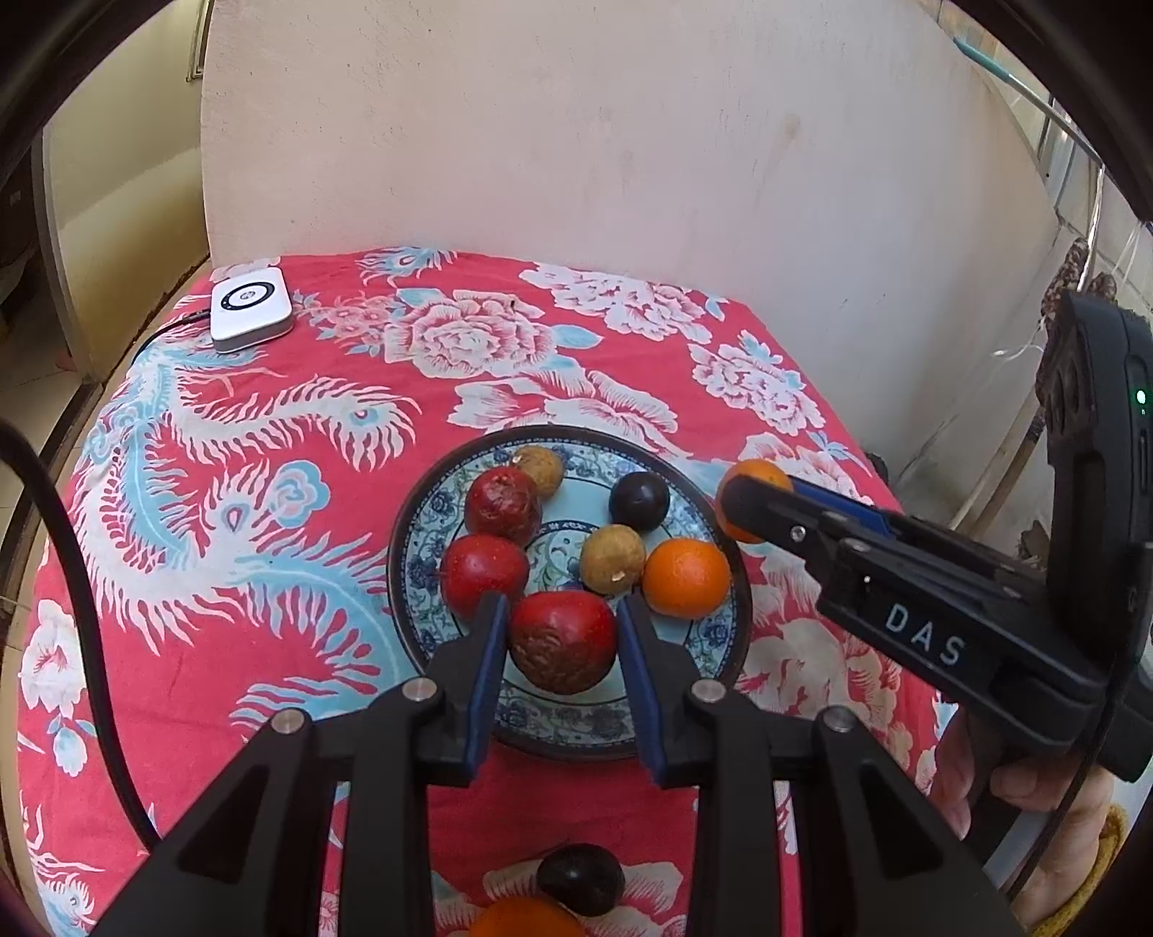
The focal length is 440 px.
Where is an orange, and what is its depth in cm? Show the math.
Position in the image: (686, 577)
Edge pixels: (679, 617), (693, 540)
Apparent span = √((693 − 679)² + (617 − 540)²) = 78 px
True span ≈ 2.9 cm
Depth = focal length × true span / apparent span = 440 × 2.9 / 78 = 16.4 cm
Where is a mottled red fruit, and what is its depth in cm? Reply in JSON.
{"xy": [562, 636], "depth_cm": 10.9}
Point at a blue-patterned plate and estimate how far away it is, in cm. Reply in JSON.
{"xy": [582, 726], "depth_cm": 13.6}
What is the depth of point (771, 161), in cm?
29.9
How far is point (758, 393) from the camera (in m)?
0.316
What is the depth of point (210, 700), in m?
0.110
